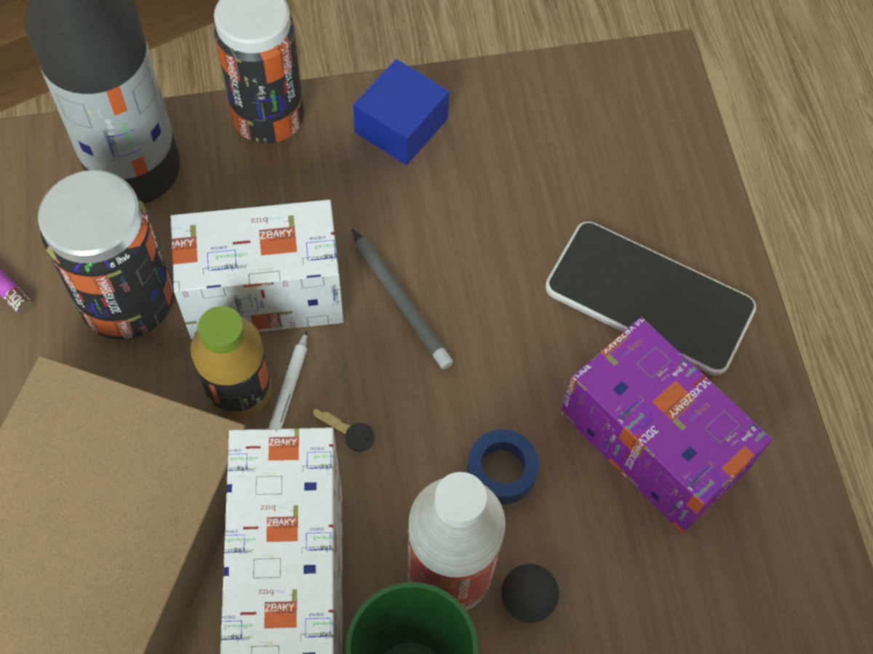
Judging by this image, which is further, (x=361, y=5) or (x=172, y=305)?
(x=361, y=5)

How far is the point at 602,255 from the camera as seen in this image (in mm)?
980

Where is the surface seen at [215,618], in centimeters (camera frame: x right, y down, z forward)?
(-15.3, 20.2, 85.7)

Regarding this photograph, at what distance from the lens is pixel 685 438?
84.9 cm

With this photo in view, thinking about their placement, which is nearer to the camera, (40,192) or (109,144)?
(109,144)

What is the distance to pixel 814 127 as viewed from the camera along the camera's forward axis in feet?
7.123

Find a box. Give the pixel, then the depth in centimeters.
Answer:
(663,424), 85.3 centimeters

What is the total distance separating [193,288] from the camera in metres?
0.877

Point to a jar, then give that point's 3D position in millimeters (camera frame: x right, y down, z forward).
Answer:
[260,67], at (-132, -195, 929)

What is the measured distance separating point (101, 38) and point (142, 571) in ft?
1.156

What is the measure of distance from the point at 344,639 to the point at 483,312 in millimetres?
272

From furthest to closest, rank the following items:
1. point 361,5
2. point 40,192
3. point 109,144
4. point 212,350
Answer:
point 361,5
point 40,192
point 109,144
point 212,350

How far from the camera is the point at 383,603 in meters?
0.767

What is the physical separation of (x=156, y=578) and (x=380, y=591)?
15.1 cm

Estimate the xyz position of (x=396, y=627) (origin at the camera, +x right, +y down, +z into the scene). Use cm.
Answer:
(-2.6, 19.8, 81.7)

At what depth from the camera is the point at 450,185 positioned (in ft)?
3.326

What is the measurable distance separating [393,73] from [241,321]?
287 millimetres

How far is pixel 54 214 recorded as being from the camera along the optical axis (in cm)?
83.7

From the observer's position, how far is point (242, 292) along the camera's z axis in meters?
0.890
